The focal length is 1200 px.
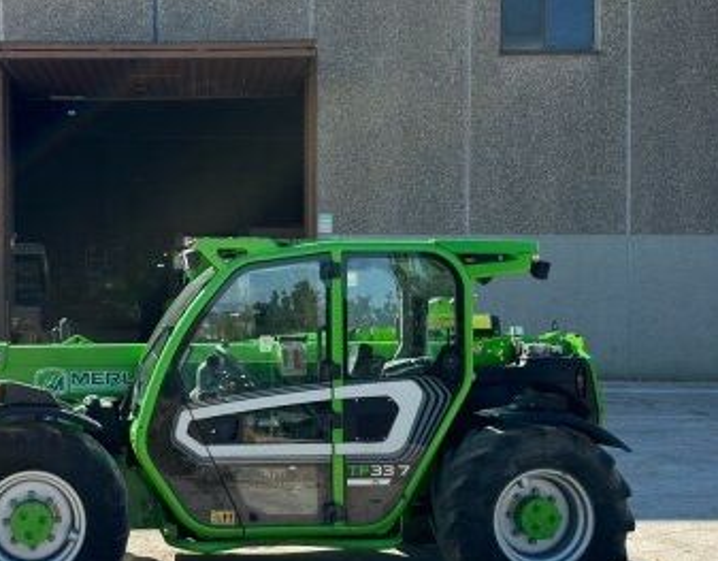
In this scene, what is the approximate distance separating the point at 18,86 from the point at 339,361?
15280 millimetres

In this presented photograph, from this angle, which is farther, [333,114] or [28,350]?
[333,114]

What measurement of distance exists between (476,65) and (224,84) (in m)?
4.28

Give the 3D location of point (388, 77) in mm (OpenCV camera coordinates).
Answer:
(432, -3110, 18655)

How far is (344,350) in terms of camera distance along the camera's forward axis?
6.32 m

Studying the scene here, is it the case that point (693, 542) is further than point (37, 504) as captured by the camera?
Yes

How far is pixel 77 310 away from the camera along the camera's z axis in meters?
32.2

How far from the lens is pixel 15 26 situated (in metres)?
17.9

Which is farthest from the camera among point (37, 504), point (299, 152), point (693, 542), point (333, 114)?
point (299, 152)

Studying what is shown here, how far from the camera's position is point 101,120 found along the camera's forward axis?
90.9ft

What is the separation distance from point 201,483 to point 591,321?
13.7m

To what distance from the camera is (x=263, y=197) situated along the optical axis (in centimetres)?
3300

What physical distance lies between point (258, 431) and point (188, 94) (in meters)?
16.1

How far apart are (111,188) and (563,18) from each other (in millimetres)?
16983

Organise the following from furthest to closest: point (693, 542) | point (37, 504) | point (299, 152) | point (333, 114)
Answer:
point (299, 152) > point (333, 114) > point (693, 542) > point (37, 504)

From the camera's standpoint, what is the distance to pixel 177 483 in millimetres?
6131

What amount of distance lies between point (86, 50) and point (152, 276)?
1418cm

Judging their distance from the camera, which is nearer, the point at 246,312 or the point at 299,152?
the point at 246,312

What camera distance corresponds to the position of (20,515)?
5.86 metres

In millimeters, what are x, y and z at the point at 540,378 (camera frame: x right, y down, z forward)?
(988, 544, 6869)

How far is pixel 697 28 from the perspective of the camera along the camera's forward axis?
19.4 meters

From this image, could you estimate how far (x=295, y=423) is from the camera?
6.23m

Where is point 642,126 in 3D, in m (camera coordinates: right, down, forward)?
(4.29, -2.36, 19.25)
